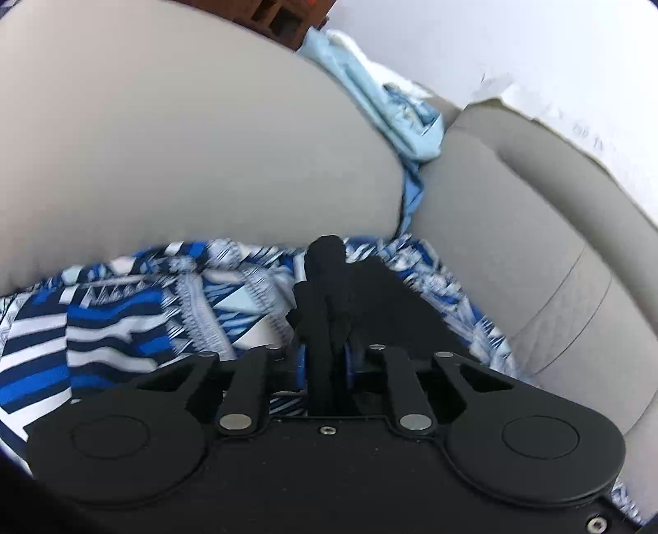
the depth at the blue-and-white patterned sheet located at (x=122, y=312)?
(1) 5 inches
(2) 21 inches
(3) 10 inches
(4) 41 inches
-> 1
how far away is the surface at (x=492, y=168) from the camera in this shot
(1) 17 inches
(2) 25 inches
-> 1
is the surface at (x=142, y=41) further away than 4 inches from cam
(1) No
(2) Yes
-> 2
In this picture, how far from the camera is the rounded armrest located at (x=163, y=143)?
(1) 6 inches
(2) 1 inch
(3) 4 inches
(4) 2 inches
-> 1
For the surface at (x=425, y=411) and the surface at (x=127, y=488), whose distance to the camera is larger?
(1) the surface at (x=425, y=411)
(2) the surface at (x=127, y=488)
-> 1
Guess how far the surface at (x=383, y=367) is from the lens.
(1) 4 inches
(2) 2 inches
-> 1
